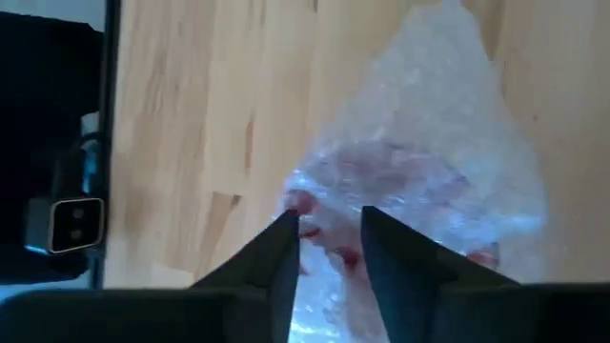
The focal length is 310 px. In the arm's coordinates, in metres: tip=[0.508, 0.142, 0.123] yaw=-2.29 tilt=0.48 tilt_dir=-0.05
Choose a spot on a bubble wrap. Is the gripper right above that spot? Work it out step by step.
Bubble wrap: at (422, 153)
Where the gripper would land: (370, 199)
Error right in the picture ≈ 0.037 m
Error up in the picture ≈ 0.034 m
Picture right, in the arm's axes = (cos(yaw), sin(yaw)) = (cos(-2.29), sin(-2.29)) = (-0.659, -0.752)
Picture up, in the arm's axes = (-sin(yaw), cos(yaw)) = (0.752, -0.659)
Move = error right · picture right + error up · picture up = 0.037 · (-0.659, -0.752) + 0.034 · (0.752, -0.659) = (0.001, -0.050) m
Goal = tip + move = (0.508, 0.142) + (0.001, -0.050) = (0.509, 0.092) m
Length of the move = √(0.001² + (-0.050)²) = 0.050 m
Lined up (within 0.02 m)? 0.050 ≥ 0.02, so no
